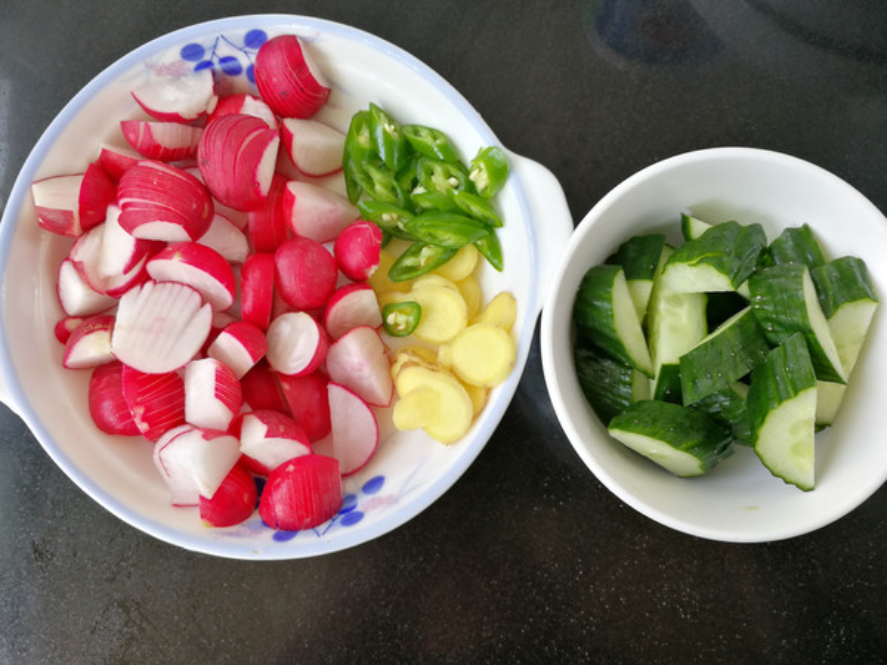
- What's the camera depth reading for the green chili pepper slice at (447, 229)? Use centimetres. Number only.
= 48.1
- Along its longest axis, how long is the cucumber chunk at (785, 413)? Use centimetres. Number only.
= 4.7
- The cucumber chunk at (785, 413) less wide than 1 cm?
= no
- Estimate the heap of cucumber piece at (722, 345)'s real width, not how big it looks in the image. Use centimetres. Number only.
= 10.3
